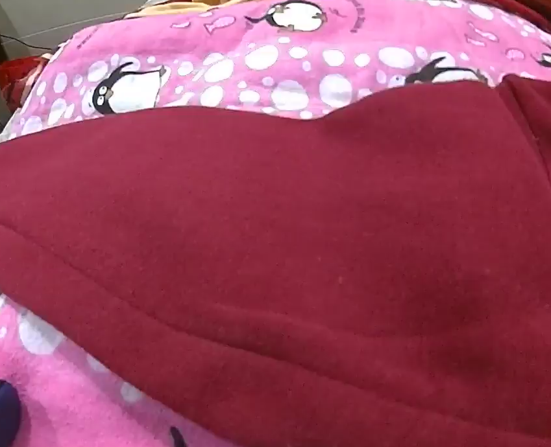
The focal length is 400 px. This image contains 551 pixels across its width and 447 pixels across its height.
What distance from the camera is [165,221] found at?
0.380 ft

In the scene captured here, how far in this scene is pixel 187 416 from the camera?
81 mm

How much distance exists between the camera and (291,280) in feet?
0.317

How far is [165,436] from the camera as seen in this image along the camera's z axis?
8.8 centimetres

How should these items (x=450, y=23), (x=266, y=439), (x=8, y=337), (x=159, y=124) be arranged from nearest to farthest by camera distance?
(x=266, y=439) < (x=8, y=337) < (x=159, y=124) < (x=450, y=23)

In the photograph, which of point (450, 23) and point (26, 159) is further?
point (450, 23)

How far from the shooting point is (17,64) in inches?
46.28

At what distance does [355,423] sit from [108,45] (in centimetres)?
27.3

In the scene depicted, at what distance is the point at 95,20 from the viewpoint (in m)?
1.150

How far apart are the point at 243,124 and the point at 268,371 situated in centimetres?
10.8

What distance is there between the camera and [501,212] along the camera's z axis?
3.37 inches

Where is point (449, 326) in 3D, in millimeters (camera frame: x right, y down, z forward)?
(36, 19, 74)

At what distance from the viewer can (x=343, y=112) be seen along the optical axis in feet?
0.483

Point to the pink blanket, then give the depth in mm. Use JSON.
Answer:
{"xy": [82, 411], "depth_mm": 87}

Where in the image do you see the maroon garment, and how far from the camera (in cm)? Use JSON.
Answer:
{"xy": [328, 256], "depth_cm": 10.0}

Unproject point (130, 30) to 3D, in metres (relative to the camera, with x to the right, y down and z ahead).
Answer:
(-0.094, -0.142, 0.247)

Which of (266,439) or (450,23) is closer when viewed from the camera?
(266,439)
